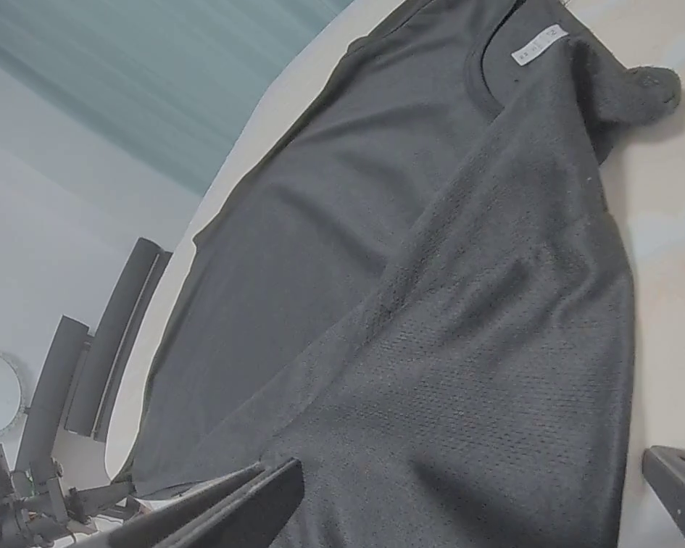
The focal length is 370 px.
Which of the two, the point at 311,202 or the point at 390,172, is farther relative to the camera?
the point at 311,202

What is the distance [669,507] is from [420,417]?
8.0 centimetres

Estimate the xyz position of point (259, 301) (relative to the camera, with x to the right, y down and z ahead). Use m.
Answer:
(-0.067, 0.021, 0.309)

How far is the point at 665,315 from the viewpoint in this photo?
0.074 metres

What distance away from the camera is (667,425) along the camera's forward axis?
0.063 meters

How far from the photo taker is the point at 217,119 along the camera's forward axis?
6.839ft

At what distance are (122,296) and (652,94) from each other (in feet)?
7.934

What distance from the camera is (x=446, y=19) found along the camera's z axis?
0.948ft

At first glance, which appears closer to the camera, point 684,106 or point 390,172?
point 684,106

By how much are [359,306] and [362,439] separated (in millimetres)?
63

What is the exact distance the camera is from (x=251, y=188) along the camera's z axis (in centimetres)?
53.6

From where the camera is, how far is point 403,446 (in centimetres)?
12.1

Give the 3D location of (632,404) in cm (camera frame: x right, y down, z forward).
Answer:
(7.1, 3.4, 7.3)

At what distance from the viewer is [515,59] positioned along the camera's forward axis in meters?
0.180

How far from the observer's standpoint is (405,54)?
0.312 metres

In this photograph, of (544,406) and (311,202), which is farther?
(311,202)

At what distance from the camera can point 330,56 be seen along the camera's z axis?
67.9cm

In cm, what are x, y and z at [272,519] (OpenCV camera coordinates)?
(-2.0, 5.9, 8.6)

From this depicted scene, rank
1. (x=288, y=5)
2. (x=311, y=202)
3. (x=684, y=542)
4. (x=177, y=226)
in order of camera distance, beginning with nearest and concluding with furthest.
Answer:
(x=684, y=542), (x=311, y=202), (x=288, y=5), (x=177, y=226)

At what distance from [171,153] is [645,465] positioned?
2.678 meters

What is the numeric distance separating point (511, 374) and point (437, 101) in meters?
0.181

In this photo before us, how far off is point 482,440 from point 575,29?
20.4 cm

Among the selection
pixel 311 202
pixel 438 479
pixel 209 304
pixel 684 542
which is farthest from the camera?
pixel 209 304
